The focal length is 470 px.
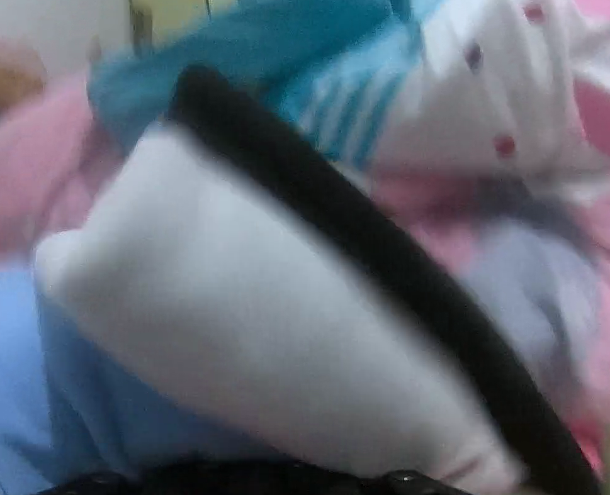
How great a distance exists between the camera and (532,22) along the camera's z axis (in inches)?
14.51

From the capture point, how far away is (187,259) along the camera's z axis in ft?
0.26

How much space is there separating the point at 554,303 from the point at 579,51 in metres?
0.24

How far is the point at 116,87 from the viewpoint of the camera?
1.647 feet

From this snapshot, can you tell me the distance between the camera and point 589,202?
1.314ft

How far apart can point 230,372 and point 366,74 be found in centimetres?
40.4

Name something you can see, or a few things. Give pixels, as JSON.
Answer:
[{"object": "black band", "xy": [388, 268]}]

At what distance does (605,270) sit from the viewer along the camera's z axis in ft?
1.24

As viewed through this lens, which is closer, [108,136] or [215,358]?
[215,358]

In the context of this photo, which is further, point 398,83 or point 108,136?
point 108,136

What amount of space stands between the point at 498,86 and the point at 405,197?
14.3 cm

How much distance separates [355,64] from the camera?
0.44m

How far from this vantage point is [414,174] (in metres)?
0.44

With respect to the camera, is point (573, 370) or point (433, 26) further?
point (433, 26)

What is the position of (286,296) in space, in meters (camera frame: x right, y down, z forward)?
(-0.003, 0.009, 0.084)

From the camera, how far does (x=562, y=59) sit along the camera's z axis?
0.37m

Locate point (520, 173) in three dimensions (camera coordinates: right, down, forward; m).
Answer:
(0.208, -0.078, 0.422)

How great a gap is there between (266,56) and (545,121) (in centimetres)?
27.8
